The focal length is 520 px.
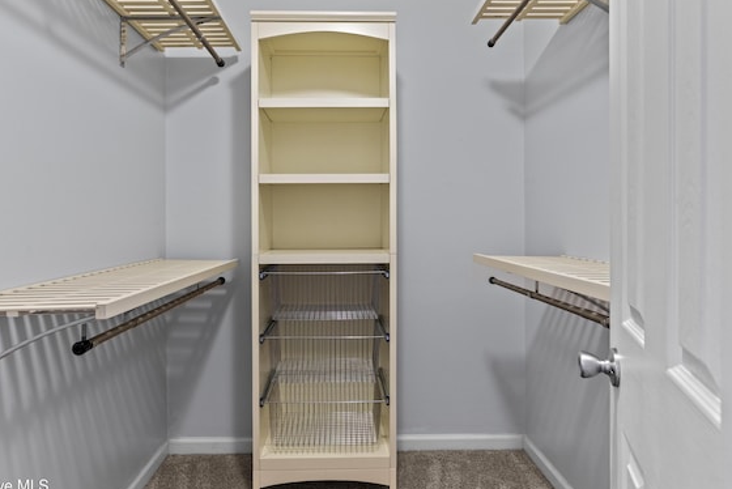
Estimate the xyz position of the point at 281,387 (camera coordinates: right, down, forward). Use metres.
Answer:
(-0.39, 0.66, 2.39)

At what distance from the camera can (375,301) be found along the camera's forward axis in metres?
2.39

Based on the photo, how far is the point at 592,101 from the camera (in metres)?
1.84

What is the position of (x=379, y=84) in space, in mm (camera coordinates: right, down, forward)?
(62, -735, 2373)

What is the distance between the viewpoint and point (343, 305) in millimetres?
2392

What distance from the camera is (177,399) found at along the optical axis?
96.7 inches

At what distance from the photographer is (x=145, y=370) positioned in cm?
217

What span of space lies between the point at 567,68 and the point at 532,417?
1.54 meters

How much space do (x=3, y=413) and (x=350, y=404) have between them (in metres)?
1.45

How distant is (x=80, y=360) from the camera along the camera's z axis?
160cm

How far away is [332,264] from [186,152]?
0.90m

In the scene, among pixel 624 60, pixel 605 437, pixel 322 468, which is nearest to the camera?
pixel 624 60

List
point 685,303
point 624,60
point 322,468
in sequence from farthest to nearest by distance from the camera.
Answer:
point 322,468, point 624,60, point 685,303

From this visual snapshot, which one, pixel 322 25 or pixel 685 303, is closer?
pixel 685 303

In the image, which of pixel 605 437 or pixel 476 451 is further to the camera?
pixel 476 451

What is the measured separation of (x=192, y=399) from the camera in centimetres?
246

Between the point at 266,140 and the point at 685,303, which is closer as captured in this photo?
the point at 685,303

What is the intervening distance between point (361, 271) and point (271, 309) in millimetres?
447

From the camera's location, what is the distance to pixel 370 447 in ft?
7.11

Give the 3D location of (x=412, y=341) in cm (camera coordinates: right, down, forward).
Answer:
(22, 47, 252)

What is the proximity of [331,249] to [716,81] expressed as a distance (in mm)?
2023

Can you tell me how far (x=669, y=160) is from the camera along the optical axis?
610 mm

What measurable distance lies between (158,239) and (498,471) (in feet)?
5.97
